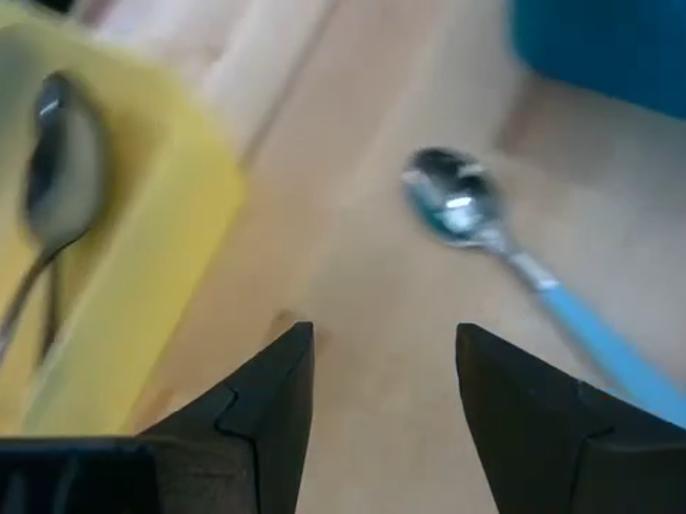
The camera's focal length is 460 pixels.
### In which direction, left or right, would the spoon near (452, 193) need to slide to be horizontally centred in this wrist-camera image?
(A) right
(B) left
(B) left

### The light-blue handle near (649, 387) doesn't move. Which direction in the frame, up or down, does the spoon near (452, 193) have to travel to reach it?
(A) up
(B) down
(B) down

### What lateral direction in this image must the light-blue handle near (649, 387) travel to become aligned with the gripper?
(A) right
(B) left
(B) left

